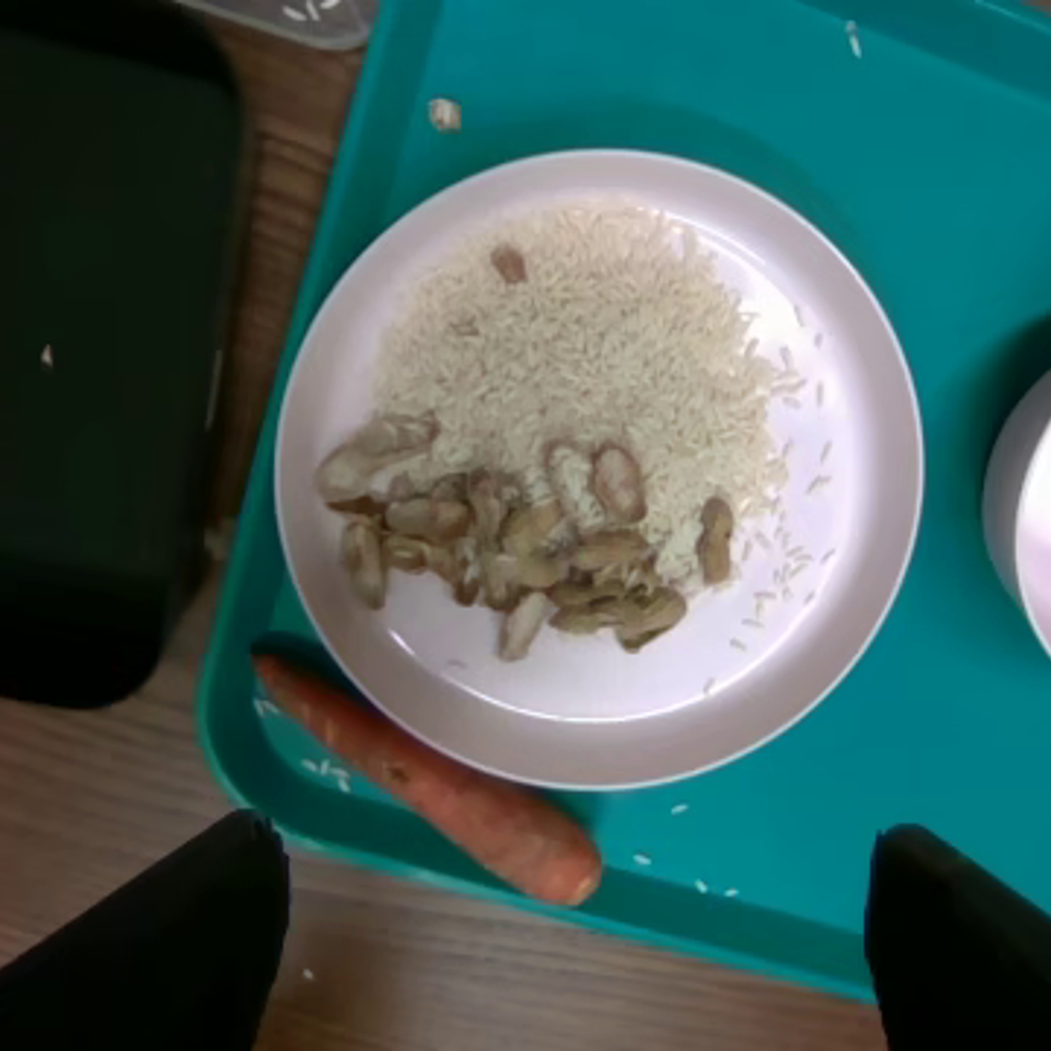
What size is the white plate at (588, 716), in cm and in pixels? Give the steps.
Actual span ≈ 18.6 cm
Edge pixels: (278, 470), (921, 470)
Apparent span = 921 − 278 = 643 px
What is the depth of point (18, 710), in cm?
30.2
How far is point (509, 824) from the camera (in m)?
0.292
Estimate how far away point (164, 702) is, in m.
0.303
